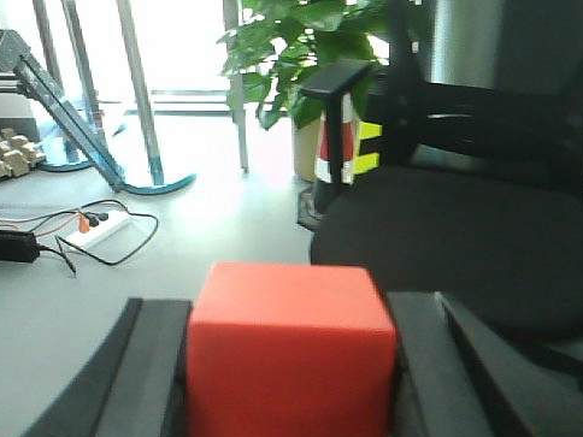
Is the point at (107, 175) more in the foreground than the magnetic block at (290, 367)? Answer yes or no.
No.
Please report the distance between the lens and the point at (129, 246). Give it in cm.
189.8
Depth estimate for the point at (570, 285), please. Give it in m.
0.966
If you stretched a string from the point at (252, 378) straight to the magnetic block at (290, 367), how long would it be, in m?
0.006
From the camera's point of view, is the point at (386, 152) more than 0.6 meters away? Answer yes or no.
Yes.
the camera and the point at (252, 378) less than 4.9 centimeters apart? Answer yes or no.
No.
